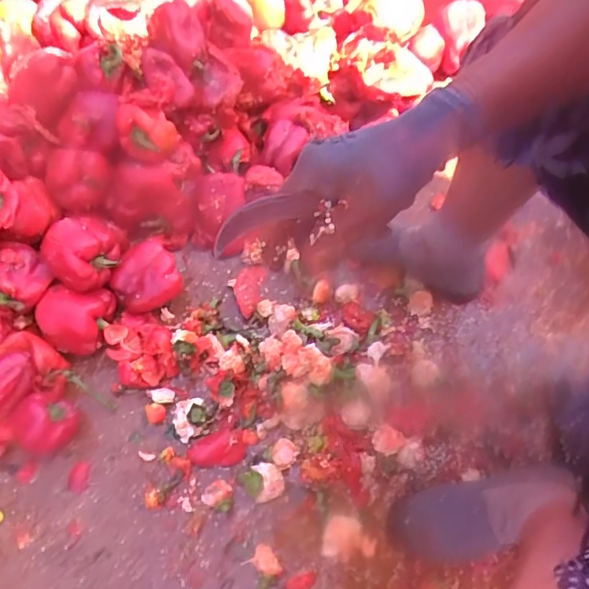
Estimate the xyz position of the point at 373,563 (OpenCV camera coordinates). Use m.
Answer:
(0.102, 0.349, 0.659)

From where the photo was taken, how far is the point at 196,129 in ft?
2.864

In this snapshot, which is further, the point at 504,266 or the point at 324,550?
the point at 504,266

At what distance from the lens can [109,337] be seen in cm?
74.4

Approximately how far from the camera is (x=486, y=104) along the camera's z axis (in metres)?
0.344

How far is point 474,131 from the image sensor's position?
35.4 cm

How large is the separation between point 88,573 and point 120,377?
25.8 centimetres

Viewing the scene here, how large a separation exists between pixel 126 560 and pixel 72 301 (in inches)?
13.79

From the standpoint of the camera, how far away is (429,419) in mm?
729

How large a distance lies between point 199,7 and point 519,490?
829 millimetres

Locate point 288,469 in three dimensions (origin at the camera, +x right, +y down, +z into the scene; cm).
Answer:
(-0.8, 23.4, 68.2)

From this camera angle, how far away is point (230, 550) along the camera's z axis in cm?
65.4

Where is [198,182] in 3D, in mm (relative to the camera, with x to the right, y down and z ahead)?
(-146, -169, 799)

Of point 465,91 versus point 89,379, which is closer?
point 465,91

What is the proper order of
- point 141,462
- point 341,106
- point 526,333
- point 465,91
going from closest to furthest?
point 465,91 < point 141,462 < point 526,333 < point 341,106

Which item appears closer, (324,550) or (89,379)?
(324,550)

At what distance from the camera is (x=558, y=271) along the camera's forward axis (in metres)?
0.854

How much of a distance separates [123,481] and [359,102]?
0.723m

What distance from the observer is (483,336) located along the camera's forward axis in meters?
0.798

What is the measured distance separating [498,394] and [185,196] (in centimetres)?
54.0

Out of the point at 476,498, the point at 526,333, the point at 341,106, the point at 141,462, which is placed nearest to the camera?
the point at 476,498

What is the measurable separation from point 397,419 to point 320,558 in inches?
8.29

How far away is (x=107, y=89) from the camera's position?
78.9cm
